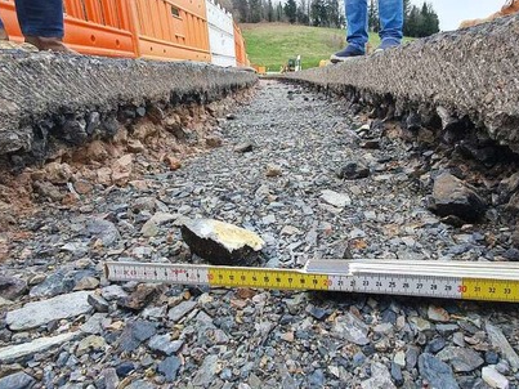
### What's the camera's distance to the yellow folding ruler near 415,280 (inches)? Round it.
Around 14 in

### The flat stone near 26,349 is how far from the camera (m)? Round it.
Around 0.32 m

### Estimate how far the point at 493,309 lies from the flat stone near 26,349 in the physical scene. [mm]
Around 347 mm

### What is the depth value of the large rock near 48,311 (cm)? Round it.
Around 36 cm

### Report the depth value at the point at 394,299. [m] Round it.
Around 0.36 m

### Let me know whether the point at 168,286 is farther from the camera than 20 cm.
Yes

